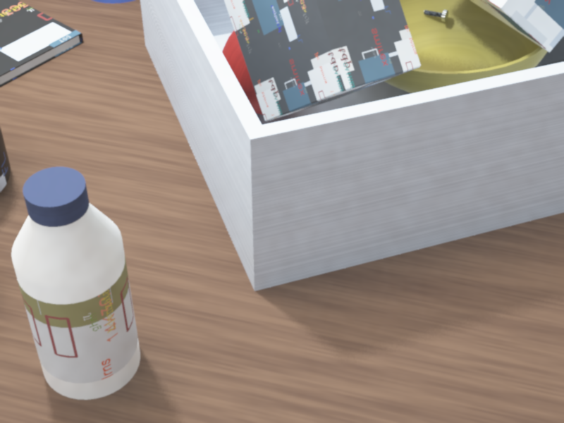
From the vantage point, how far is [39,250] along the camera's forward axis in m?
0.455

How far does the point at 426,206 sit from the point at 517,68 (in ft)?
0.473

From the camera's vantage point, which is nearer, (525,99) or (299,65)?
(525,99)

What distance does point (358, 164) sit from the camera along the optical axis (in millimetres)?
540

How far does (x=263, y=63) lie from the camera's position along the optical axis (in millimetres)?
623

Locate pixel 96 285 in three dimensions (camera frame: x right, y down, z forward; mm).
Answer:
(-93, 37, 466)

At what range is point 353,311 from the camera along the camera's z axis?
569 millimetres

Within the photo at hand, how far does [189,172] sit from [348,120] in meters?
0.185

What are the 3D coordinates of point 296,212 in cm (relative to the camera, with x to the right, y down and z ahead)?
(0.9, 0.1, 54.8)

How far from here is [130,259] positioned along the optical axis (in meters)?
0.601

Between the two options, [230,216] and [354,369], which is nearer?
[354,369]

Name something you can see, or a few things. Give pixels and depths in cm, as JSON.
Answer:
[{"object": "bolt", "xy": [438, 14], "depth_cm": 76.5}]

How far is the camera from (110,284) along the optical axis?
47.4 cm

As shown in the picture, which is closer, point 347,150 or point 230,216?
point 347,150

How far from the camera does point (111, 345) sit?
1.638ft

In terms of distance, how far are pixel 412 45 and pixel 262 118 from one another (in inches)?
6.06

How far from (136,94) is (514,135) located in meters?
0.312

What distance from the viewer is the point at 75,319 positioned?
18.69 inches
